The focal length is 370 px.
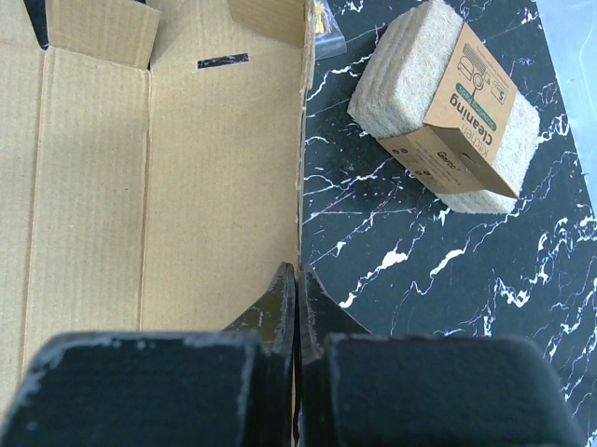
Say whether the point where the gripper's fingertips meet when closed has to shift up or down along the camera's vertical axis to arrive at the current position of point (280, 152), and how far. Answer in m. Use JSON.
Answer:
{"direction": "up", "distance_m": 0.056}

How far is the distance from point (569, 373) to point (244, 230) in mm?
468

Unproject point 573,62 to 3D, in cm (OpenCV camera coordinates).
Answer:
(31.7, -19.3, 42.2)

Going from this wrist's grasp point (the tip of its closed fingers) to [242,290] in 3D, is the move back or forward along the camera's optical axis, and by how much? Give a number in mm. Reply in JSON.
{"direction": "forward", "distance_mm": 28}

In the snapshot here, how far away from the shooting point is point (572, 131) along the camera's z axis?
456 millimetres

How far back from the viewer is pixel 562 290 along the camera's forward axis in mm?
433

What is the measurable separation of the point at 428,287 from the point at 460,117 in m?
0.140

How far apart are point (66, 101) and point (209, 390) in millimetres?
199

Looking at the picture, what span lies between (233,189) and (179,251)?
43 millimetres

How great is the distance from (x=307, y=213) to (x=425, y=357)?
220 millimetres

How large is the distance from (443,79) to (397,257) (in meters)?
0.136

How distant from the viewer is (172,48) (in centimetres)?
19.5

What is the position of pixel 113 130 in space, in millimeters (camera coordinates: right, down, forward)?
(-98, -50, 189)

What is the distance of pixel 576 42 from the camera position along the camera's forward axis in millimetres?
411

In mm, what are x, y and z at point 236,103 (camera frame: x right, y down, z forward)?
(-34, -63, 186)

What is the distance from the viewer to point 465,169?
261 mm

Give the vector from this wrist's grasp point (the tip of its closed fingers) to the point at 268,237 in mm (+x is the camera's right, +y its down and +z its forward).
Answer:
(-15, -14, 26)

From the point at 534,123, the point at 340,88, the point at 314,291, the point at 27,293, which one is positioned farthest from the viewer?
the point at 534,123

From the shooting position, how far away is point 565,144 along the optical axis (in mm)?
447

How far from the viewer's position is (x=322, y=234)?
258 mm

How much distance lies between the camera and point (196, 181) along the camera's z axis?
7.47 inches

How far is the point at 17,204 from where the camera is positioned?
16.9cm

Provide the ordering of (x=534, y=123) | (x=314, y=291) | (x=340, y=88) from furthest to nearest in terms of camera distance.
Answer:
(x=534, y=123), (x=340, y=88), (x=314, y=291)

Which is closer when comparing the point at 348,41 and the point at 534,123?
the point at 348,41

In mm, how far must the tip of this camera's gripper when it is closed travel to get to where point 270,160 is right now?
61

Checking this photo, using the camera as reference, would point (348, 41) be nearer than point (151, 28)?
No

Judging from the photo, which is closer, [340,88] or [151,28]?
[151,28]
